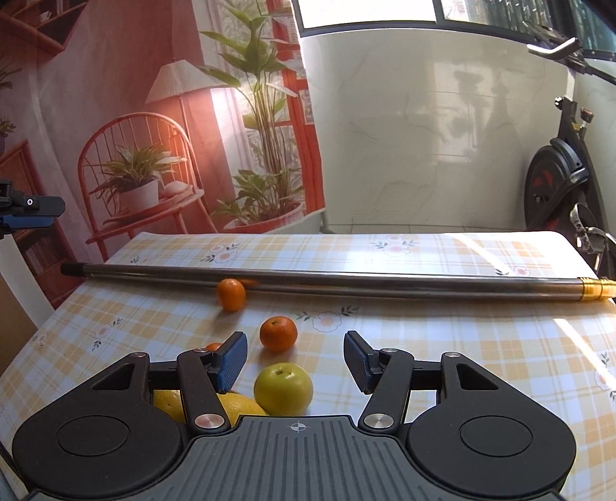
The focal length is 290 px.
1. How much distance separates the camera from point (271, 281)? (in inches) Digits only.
13.7
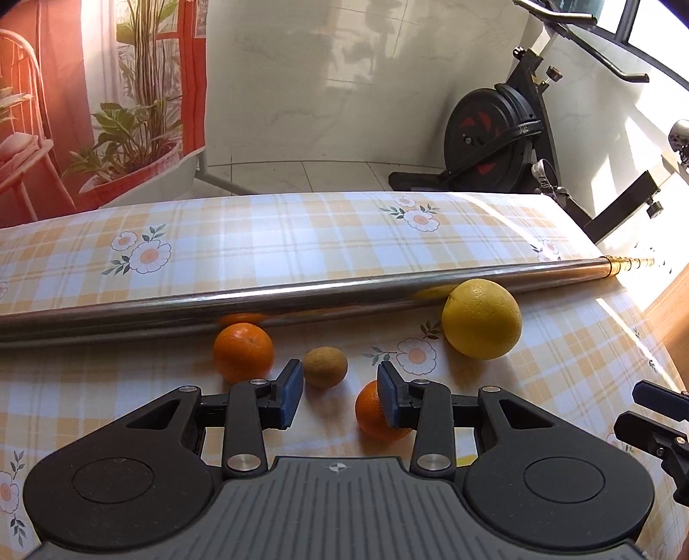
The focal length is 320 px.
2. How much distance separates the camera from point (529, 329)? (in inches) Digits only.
10.1
